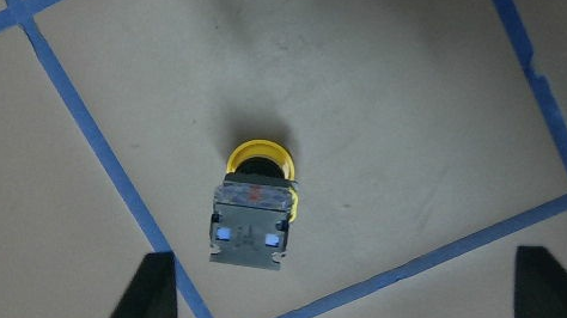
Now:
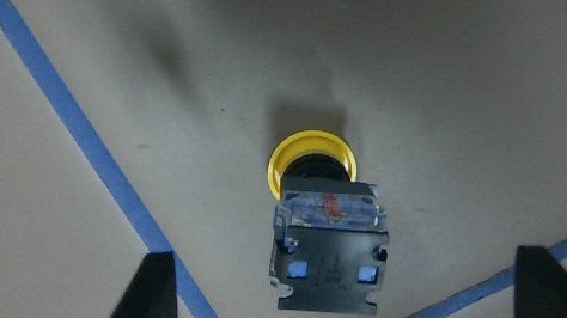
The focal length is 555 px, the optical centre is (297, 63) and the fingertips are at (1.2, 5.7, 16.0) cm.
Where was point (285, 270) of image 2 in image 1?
[214, 234]
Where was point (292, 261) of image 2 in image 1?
[219, 227]
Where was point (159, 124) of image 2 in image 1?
[148, 130]
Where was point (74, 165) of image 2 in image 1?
[85, 158]
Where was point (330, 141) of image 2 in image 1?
[274, 148]
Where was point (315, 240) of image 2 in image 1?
[236, 214]
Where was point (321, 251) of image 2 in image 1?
[240, 221]
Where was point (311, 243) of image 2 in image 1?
[233, 216]
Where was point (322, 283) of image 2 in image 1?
[240, 245]
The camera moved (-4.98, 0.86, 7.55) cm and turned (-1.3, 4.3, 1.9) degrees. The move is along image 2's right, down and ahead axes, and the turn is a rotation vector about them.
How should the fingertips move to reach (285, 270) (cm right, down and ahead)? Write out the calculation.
In image 1: (214, 234)
Lens distortion: small
With the camera's turn undone = (214, 234) rotated by (1.3, -4.3, -1.9) degrees = (177, 226)
Parallax in x = 177 − 285 = -108 px
Pixels from centre = 177 − 297 = -120 px
Depth = (focal length × move right − pixels from centre × move ahead) ÷ parallax = (555 × (-4.98) − (-120) × 7.55) ÷ (-108) = (-2763.9 − (-906)) ÷ (-108) = -1857.9 ÷ (-108) = 17.2 cm
Right of the camera = (x − centre x) × depth ÷ focal length = (285 − 297) × 17.2 ÷ 555 = -0.4 cm
Down from the camera = (y − centre y) × depth ÷ focal length = (270 − 63) × 17.2 ÷ 555 = 6.4 cm
Offset = (right, down, depth) − fingertips = (-0.4, 6.4, 17.2) − (1.2, 5.7, 16.0) = (-1.6, 0.7, 1.2) cm
Between the fingers? maybe
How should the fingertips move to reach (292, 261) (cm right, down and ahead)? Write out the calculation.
In image 1: (219, 227)
Lens distortion: small
With the camera's turn undone = (219, 227) rotated by (1.3, -4.3, -1.9) degrees = (182, 219)
Parallax in x = 182 − 292 = -110 px
Pixels from centre = 182 − 297 = -115 px
Depth = (focal length × move right − pixels from centre × move ahead) ÷ parallax = (555 × (-4.98) − (-115) × 7.55) ÷ (-110) = (-2763.9 − (-868.25)) ÷ (-110) = -1895.65 ÷ (-110) = 17.2 cm
Right of the camera = (x − centre x) × depth ÷ focal length = (292 − 297) × 17.2 ÷ 555 = -0.2 cm
Down from the camera = (y − centre y) × depth ÷ focal length = (261 − 63) × 17.2 ÷ 555 = 6.1 cm
Offset = (right, down, depth) − fingertips = (-0.2, 6.1, 17.2) − (1.2, 5.7, 16.0) = (-1.4, 0.4, 1.2) cm
Between the fingers? maybe
